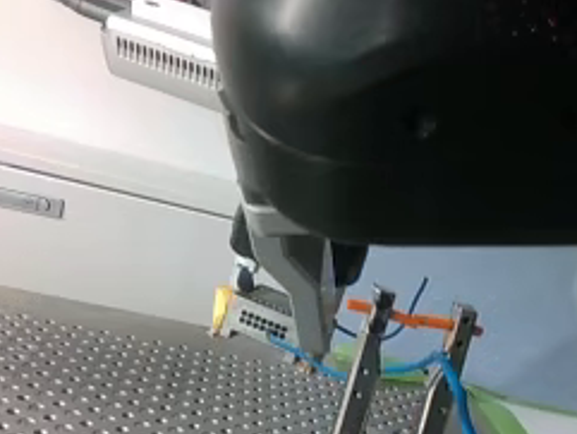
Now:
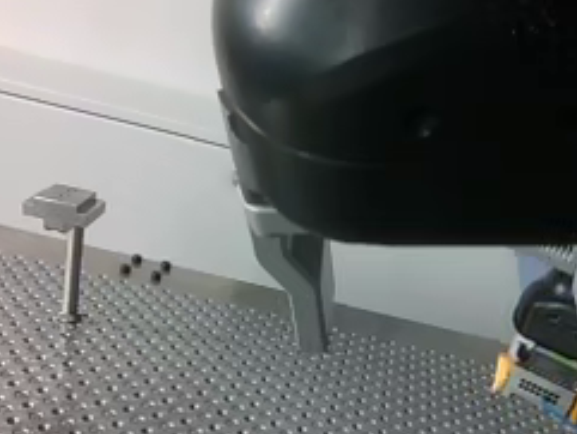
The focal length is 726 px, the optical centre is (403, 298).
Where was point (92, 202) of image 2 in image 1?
out of view
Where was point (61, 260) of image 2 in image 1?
out of view
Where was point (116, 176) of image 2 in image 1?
out of view
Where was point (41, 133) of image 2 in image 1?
out of view
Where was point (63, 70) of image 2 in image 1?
out of view
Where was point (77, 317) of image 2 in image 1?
out of view
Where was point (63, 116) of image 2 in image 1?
out of view
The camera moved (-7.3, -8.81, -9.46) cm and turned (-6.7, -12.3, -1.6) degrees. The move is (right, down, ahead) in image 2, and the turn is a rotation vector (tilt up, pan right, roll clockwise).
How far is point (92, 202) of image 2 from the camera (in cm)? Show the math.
In image 1: out of view, so can't triangulate
Depth by eye ≈ 54.0 cm
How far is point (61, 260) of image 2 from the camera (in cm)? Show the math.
In image 1: out of view, so can't triangulate
Depth by eye ≈ 69.9 cm
